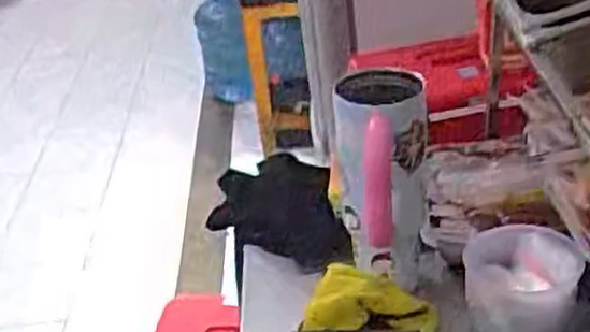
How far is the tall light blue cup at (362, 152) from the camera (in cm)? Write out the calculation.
Opposite edges: (399, 68), (399, 284)
Physical span ≈ 23.3 cm
Span in the image = 284 - 68 = 216 px
Focal length ≈ 820 px
Depth = focal length * physical span / span in the image = 820 * 23.3 / 216 = 88.5 cm
